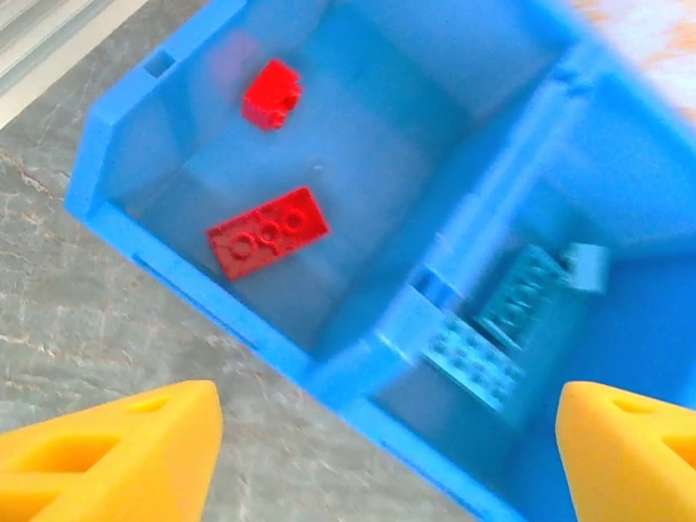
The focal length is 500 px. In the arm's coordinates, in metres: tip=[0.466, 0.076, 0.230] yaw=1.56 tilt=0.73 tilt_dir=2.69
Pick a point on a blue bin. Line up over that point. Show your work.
Blue bin: pixel (527, 170)
Spot straight below the gripper: (275, 354)
Offset right in the image ~ 0.109 m
Offset up in the image ~ 0.086 m
Image right, in the arm's axes = (cos(yaw), sin(yaw)) = (cos(1.56), sin(1.56)) = (0.011, 1.000)
Image up, in the arm's axes = (-sin(yaw), cos(yaw)) = (-1.000, 0.011)
Move = offset right * image right + offset up * image up = 0.109 * (0.011, 1.000) + 0.086 * (-1.000, 0.011) = (-0.085, 0.110) m
Goal = tip + move = (0.466, 0.076) + (-0.085, 0.110) = (0.381, 0.186) m
Length of the move = sqrt((-0.085)**2 + 0.110**2) = 0.139 m
Already lined up (within 0.02 m)? 0.139 >= 0.02, so no
